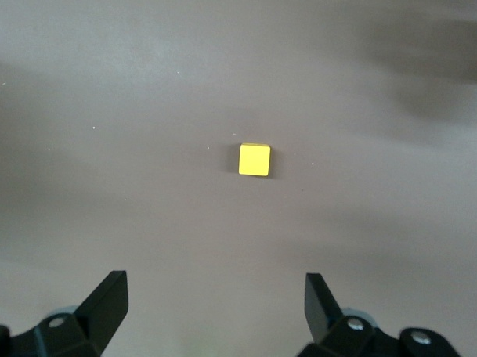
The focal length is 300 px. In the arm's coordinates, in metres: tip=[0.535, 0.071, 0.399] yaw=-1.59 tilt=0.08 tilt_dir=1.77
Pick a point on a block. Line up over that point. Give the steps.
Block: pixel (253, 160)
Going straight down, the gripper lands at: (248, 175)
Offset right in the image ≈ 0.008 m
Offset up in the image ≈ 0.028 m
Image right, in the arm's axes = (cos(yaw), sin(yaw)) = (cos(-1.59), sin(-1.59)) = (-0.019, -1.000)
Image up, in the arm's axes = (-sin(yaw), cos(yaw)) = (1.000, -0.019)
Move = offset right · image right + offset up · image up = 0.008 · (-0.019, -1.000) + 0.028 · (1.000, -0.019) = (0.028, -0.009) m
New position = tip + move = (0.535, 0.071) + (0.028, -0.009) = (0.563, 0.062) m
Length of the move = √(0.028² + (-0.009)²) = 0.029 m
Lined up to begin with (within 0.02 m)? 0.029 ≥ 0.02, so no
